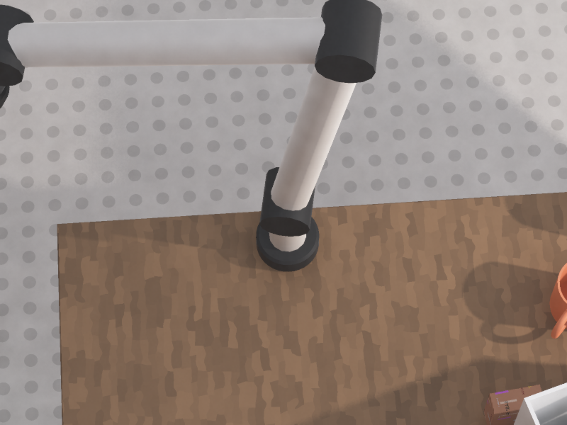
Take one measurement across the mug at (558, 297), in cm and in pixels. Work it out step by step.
Actual size ≈ 8.4 cm
Opposite edges: (558, 275), (558, 336)
Size in pixels = 336 - 275 = 61 px
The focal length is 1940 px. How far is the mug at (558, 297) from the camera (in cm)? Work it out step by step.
Depth = focal length * actual size / size in pixels = 1940 * 8.4 / 61 = 267.1 cm
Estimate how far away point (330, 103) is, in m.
2.30
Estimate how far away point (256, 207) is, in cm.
367.7
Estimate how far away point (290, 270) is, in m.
2.78
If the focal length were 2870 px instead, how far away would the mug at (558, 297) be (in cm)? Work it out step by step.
Depth = focal length * actual size / size in pixels = 2870 * 8.4 / 61 = 395.2 cm
